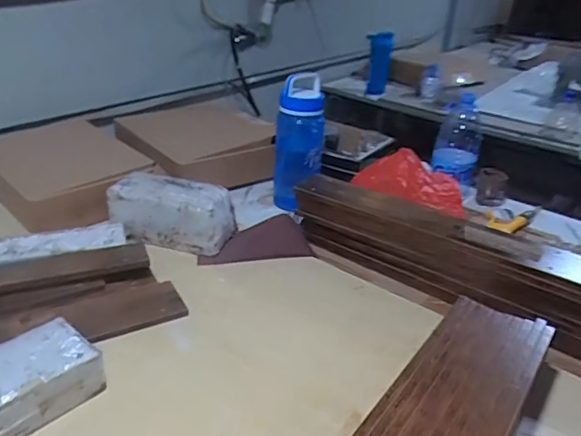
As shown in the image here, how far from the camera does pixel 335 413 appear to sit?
646 mm

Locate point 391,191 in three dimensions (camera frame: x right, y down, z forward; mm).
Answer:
(204, -53, 1042)

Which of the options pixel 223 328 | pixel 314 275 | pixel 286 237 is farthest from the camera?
pixel 286 237

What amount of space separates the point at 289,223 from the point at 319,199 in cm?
9.7

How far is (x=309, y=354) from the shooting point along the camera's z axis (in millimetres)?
720

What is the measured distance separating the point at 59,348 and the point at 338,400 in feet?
1.15

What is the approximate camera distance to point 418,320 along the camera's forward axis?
0.79 meters

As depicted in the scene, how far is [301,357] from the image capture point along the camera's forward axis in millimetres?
717

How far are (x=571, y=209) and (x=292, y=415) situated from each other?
5.864 ft

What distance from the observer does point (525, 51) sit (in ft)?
8.32

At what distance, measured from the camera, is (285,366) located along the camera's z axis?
70.5 centimetres

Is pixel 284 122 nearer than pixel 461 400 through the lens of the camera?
No

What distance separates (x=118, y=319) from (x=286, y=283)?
0.27 meters

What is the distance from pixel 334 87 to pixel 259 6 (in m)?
0.51

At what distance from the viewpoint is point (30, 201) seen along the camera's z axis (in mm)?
929

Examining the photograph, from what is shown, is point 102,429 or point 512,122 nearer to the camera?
point 102,429

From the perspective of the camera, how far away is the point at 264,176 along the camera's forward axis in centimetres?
123.6

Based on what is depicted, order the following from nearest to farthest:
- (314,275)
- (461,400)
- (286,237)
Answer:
1. (461,400)
2. (314,275)
3. (286,237)

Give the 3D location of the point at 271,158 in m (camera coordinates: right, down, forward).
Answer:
(-0.043, -0.138, 1.196)

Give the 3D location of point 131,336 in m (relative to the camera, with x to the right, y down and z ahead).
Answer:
(-0.228, 0.169, 0.741)

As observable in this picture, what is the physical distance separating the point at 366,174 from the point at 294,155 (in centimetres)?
17.1

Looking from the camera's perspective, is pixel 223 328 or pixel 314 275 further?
pixel 314 275

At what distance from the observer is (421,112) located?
1859mm
